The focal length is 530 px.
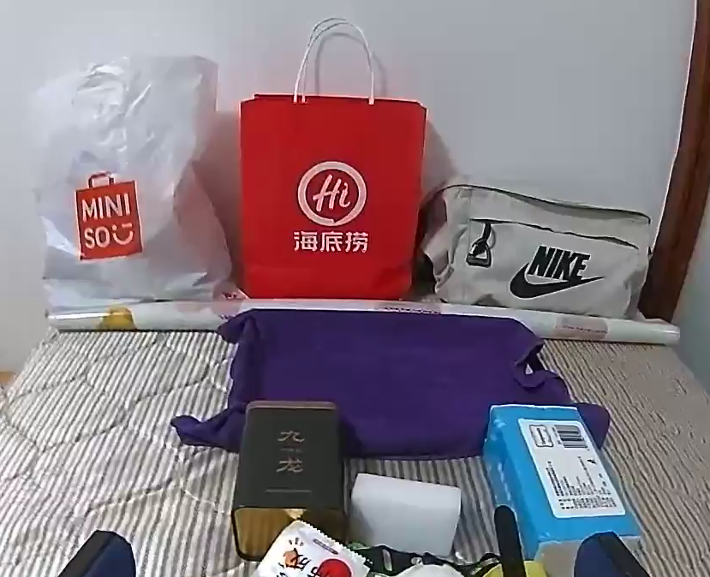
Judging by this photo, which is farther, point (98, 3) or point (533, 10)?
point (533, 10)

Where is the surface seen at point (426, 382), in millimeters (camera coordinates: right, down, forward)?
(78, 102, 568)

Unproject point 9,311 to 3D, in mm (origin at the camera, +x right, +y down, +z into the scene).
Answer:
(-611, 13, 792)

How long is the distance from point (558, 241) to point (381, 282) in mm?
254

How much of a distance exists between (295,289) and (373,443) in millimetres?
315

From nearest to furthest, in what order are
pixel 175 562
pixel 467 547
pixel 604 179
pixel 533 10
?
pixel 175 562, pixel 467 547, pixel 533 10, pixel 604 179

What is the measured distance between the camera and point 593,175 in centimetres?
80.9

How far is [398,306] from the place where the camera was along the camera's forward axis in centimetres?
65.7

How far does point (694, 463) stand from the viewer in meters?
0.475

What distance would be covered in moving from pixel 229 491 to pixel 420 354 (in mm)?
290

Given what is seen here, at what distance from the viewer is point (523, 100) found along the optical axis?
2.463ft

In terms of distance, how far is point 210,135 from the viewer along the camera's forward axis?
63.3cm

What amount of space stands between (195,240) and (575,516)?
52.3 centimetres

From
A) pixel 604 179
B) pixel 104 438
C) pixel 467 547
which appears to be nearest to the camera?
pixel 467 547

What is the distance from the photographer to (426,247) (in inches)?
28.95

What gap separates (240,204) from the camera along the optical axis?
28.44 inches

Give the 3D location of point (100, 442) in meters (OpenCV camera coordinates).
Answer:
(-0.248, 0.140, 0.451)

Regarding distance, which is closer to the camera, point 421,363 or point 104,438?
point 104,438

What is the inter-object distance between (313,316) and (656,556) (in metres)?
0.456

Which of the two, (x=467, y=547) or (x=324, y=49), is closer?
(x=467, y=547)

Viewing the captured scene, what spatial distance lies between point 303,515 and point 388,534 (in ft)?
0.243

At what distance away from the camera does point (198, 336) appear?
63.4 cm

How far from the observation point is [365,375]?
573mm
